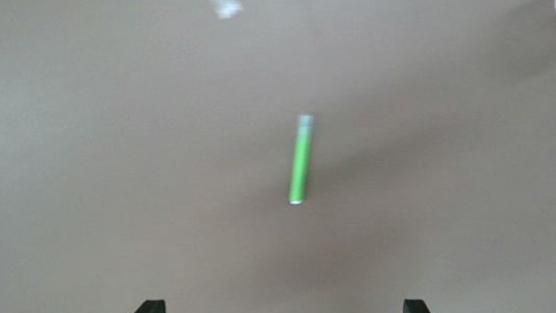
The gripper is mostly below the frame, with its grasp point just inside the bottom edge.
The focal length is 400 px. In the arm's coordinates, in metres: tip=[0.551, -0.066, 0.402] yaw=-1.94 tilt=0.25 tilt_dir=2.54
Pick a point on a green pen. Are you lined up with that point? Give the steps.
Green pen: pixel (304, 127)
Spot straight below the gripper: (320, 106)
Gap right in the picture ≈ -0.022 m
Gap up in the picture ≈ -0.029 m
Picture right, in the arm's axes = (cos(yaw), sin(yaw)) = (cos(-1.94), sin(-1.94)) = (-0.361, -0.933)
Picture up, in the arm's axes = (-sin(yaw), cos(yaw)) = (0.933, -0.361)
Move = gap right × picture right + gap up × picture up = -0.022 × (-0.361, -0.933) + (-0.029) × (0.933, -0.361) = (-0.019, 0.031) m
Goal = tip + move = (0.551, -0.066) + (-0.019, 0.031) = (0.532, -0.035) m
Length of the move = √((-0.019)² + 0.031²) = 0.036 m
Lined up (within 0.02 m)? 0.036 ≥ 0.02, so no
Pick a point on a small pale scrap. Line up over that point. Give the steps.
Small pale scrap: pixel (226, 3)
Spot straight below the gripper: (320, 106)
Gap right in the picture ≈ -0.119 m
Gap up in the picture ≈ 0.134 m
Picture right, in the arm's axes = (cos(yaw), sin(yaw)) = (cos(-1.94), sin(-1.94)) = (-0.361, -0.933)
Picture up, in the arm's axes = (-sin(yaw), cos(yaw)) = (0.933, -0.361)
Move = gap right × picture right + gap up × picture up = -0.119 × (-0.361, -0.933) + 0.134 × (0.933, -0.361) = (0.168, 0.063) m
Goal = tip + move = (0.551, -0.066) + (0.168, 0.063) = (0.719, -0.003) m
Length of the move = √(0.168² + 0.063²) = 0.179 m
Lined up before the move (within 0.02 m)? 0.179 ≥ 0.02, so no
